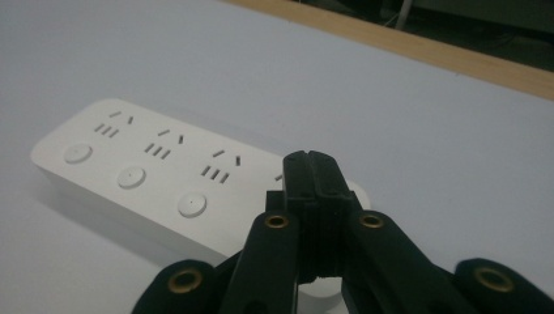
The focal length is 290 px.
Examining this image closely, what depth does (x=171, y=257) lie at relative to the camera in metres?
0.165

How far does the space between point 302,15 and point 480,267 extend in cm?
40.7

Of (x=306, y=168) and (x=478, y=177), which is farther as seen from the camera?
(x=478, y=177)

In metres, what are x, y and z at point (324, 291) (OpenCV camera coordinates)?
(0.020, 0.057, 0.121)

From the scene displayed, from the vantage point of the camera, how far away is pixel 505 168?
0.211m

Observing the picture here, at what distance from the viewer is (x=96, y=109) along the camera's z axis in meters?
0.204

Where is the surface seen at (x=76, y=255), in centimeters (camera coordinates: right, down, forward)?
(-11.7, 5.8, 16.5)

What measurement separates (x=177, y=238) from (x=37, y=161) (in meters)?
0.103

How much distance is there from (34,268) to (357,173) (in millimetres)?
207

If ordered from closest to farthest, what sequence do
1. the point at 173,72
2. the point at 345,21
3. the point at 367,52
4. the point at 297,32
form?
the point at 173,72 < the point at 367,52 < the point at 297,32 < the point at 345,21

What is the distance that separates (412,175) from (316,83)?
12.7cm

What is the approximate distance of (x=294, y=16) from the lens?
393mm

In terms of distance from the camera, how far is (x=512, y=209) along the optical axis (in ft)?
0.618

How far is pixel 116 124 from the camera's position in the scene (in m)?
0.193

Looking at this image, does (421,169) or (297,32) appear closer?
(421,169)

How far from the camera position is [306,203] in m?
0.075

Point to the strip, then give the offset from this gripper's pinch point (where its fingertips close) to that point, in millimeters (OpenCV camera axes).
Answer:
(150,168), offset (-84, 0, 56)

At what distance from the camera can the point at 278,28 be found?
351 millimetres
